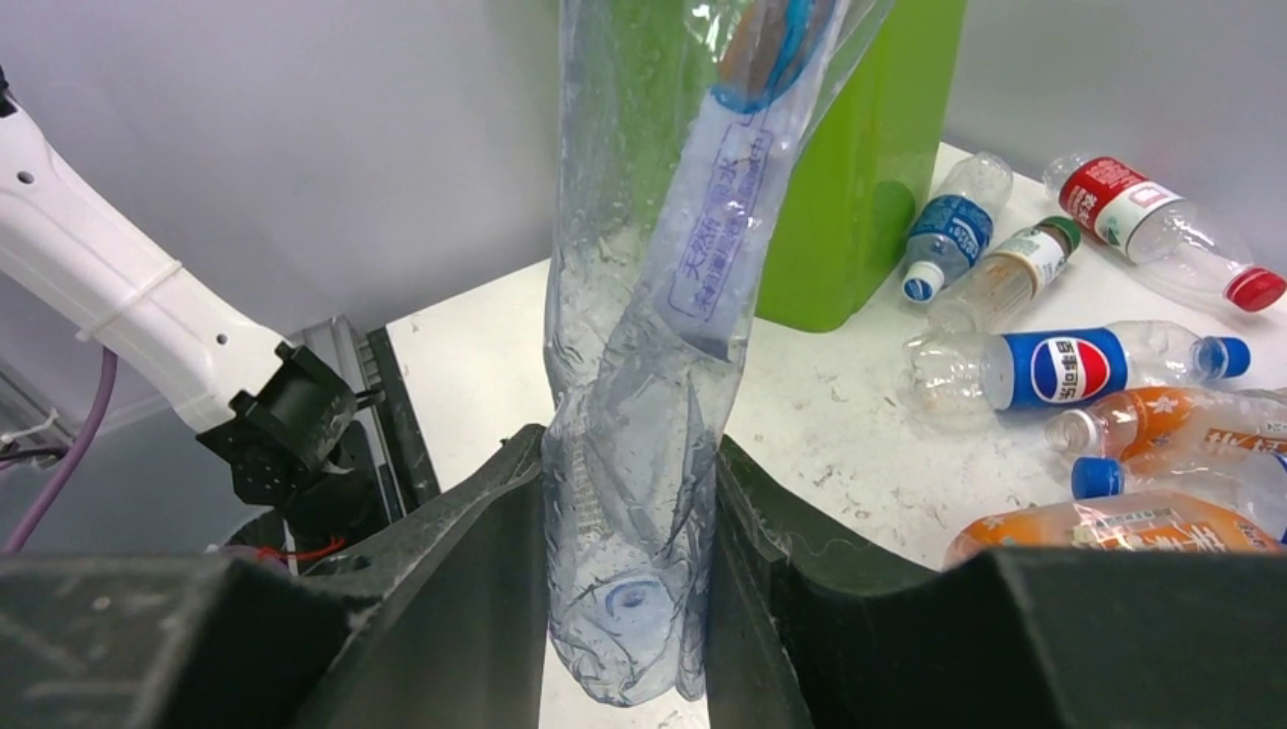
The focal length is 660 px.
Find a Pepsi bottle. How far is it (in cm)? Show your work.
Position in the image: (1034, 368)
Endpoints: (910, 375), (1250, 355)
Apparent size = sqrt((1250 - 910)^2 + (375 - 355)^2) = 341 px
Real size: about 23.4 cm
Distance = focal length * real size / apparent size = 660 * 23.4 / 341 = 45.3 cm
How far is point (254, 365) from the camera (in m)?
0.415
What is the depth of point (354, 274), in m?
0.715
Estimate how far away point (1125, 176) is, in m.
0.589
